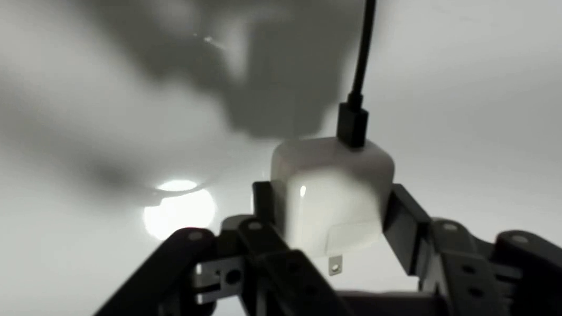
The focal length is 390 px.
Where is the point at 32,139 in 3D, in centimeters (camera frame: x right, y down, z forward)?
(-11.5, -0.9, 17.4)

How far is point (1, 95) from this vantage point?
0.537 ft

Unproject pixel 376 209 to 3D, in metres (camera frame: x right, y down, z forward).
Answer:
(0.038, 0.020, 0.154)

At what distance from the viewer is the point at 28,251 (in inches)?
7.59

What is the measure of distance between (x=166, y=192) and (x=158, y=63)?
2.66 inches

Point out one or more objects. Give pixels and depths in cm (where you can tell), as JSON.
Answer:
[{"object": "black plug", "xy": [353, 126], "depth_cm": 15.4}, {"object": "small white block", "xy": [332, 199], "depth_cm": 14.5}, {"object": "metal prong", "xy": [335, 265]}]

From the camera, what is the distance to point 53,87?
0.554 ft

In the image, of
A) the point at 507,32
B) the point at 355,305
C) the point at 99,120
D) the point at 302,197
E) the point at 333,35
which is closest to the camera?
the point at 355,305

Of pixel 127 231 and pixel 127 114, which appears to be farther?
pixel 127 231

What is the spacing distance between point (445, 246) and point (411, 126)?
133 mm

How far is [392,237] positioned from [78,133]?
14.9 centimetres

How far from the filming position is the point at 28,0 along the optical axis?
15.4 centimetres

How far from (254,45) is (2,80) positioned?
0.112m

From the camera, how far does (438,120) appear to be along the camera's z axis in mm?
240

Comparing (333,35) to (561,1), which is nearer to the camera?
(333,35)

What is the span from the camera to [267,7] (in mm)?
184

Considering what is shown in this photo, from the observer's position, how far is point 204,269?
0.109 metres

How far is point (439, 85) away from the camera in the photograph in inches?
9.09
